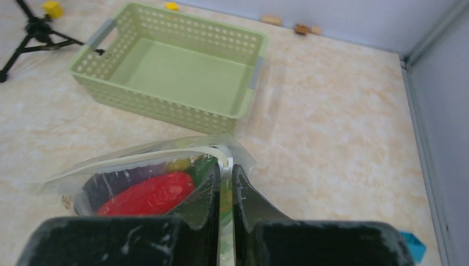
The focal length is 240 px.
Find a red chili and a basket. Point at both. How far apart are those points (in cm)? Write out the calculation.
Red chili: at (150, 198), depth: about 18.5 cm
Basket: at (175, 72), depth: about 49.6 cm
Offset across the image: about 18.8 cm
Depth offset = 49.6 - 18.5 = 31.1 cm
Straight-line distance = sqrt(offset across the image^2 + depth offset^2) = sqrt(18.8^2 + 31.1^2) = 36.3 cm
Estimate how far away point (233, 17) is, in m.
0.614
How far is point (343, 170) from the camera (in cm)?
42.2
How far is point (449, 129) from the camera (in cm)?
45.8
